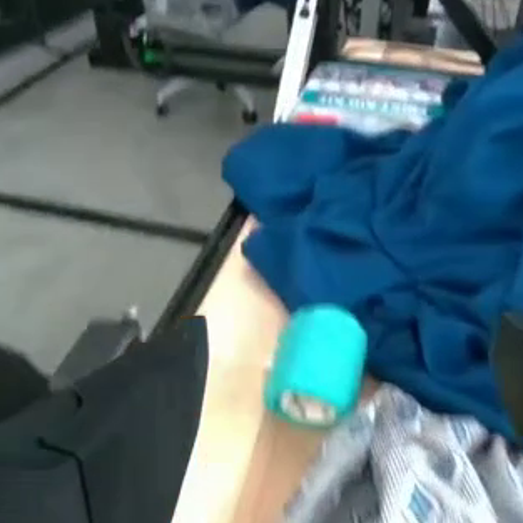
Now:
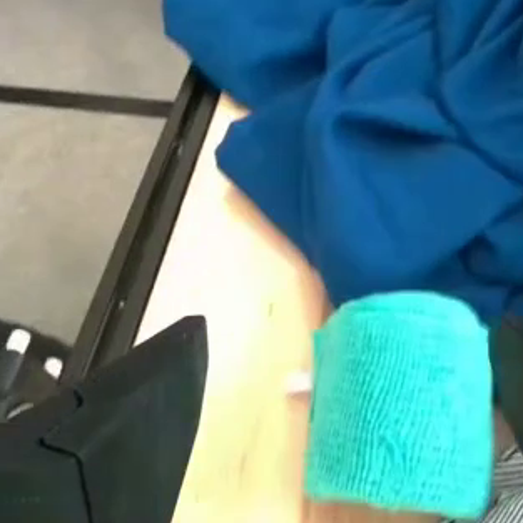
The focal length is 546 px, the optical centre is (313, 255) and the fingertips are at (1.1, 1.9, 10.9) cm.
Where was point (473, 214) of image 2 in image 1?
[375, 284]
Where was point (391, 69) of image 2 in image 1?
[346, 207]
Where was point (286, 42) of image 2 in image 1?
[292, 188]
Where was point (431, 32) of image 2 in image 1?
[371, 190]
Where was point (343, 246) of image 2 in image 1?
[302, 296]
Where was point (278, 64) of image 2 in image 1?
[286, 200]
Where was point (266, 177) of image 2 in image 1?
[268, 260]
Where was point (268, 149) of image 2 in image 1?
[271, 245]
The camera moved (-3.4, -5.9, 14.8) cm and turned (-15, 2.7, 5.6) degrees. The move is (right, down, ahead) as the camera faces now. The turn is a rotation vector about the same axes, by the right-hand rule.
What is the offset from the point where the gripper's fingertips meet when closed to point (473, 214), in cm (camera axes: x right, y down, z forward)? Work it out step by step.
In image 1: (375, 284)
Lens distortion: small
Corrected for the turn = (375, 284) rotated by (15, -2.7, -5.6) degrees = (345, 135)
Parallax in x = 345 − 473 = -128 px
Pixels from centre = 345 − 313 = 32 px
Depth = (focal length × move right − pixels from centre × move ahead) / parallax = (546 × (-3.4) − 32 × 14.8) / (-128) = (-1856.4 − 473.6) / (-128) = -2330 / (-128) = 18.2 cm
Right of the camera = (x − centre x) × depth / focal length = (473 − 313) × 18.2 / 546 = 5.3 cm
Down from the camera = (y − centre y) × depth / focal length = (214 − 255) × 18.2 / 546 = -1.4 cm
From the fingertips = (right, down, depth) − fingertips = (5.3, -1.4, 18.2) − (1.1, 1.9, 10.9) = (4.2, -3.3, 7.3) cm
Between the fingers? no
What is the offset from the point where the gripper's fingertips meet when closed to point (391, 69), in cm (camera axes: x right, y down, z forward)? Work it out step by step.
In image 1: (346, 207)
Lens distortion: small
Corrected for the turn = (346, 207) rotated by (15, -2.7, -5.6) degrees = (309, 54)
Parallax in x = 309 − 391 = -82 px
Pixels from centre = 309 − 313 = -4 px
Depth = (focal length × move right − pixels from centre × move ahead) / parallax = (546 × (-3.4) − (-4) × 14.8) / (-82) = (-1856.4 − (-59.2)) / (-82) = -1797.2 / (-82) = 21.9 cm
Right of the camera = (x − centre x) × depth / focal length = (391 − 313) × 21.9 / 546 = 3.1 cm
Down from the camera = (y − centre y) × depth / focal length = (69 − 255) × 21.9 / 546 = -7.5 cm
From the fingertips = (right, down, depth) − fingertips = (3.1, -7.5, 21.9) − (1.1, 1.9, 10.9) = (2.0, -9.4, 11.0) cm
Between the fingers? no
